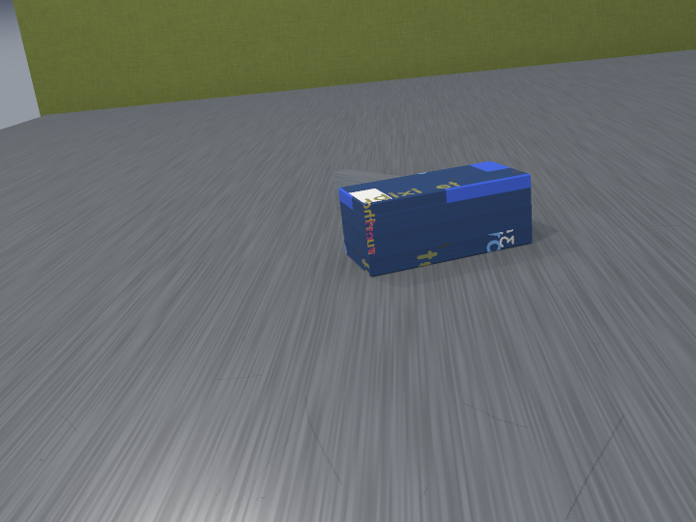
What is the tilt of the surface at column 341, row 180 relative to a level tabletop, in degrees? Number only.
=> 90
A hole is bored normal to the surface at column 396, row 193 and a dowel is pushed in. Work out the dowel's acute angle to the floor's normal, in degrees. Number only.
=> 2
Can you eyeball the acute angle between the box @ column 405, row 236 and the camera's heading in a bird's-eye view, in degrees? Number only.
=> 75
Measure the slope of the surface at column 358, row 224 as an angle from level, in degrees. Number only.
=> 90
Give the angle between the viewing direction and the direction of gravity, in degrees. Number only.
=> 71
